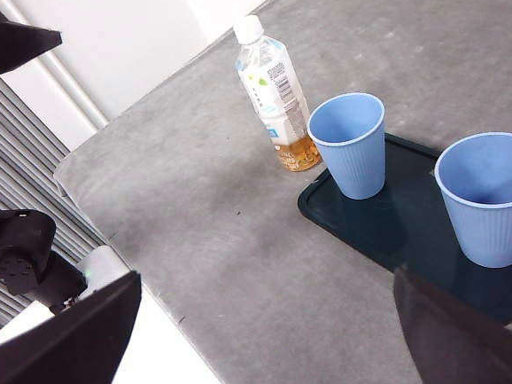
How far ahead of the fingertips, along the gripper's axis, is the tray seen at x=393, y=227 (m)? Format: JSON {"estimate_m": 0.289}
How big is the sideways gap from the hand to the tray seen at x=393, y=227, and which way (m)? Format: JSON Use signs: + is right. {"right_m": 0.139}
